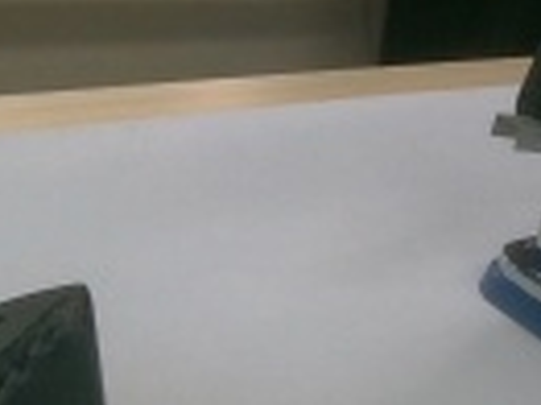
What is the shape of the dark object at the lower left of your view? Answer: It is a blocky wedge with a sloping top edge.
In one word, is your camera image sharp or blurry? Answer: Blurry
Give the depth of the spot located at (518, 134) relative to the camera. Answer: 278 mm
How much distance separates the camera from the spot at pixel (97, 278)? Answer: 314 mm
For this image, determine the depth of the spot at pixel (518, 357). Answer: 290 mm
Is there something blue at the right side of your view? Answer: Yes, there is.
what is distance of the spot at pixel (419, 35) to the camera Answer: 1583 mm
